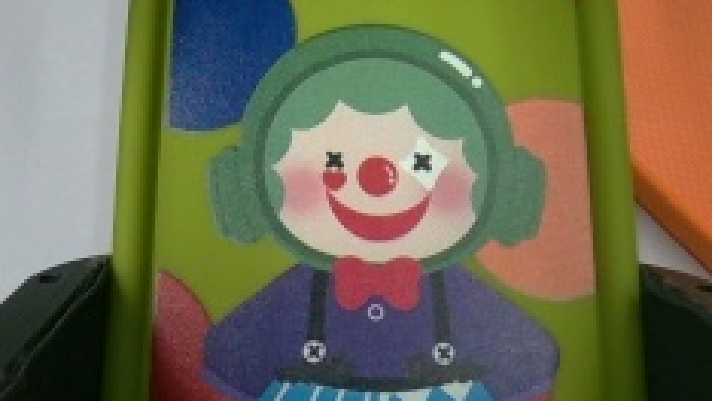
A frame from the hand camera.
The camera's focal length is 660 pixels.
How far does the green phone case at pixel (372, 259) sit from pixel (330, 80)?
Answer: 0.025 metres
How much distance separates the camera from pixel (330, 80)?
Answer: 0.090 metres
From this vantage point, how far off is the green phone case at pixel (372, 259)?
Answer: 0.084 metres
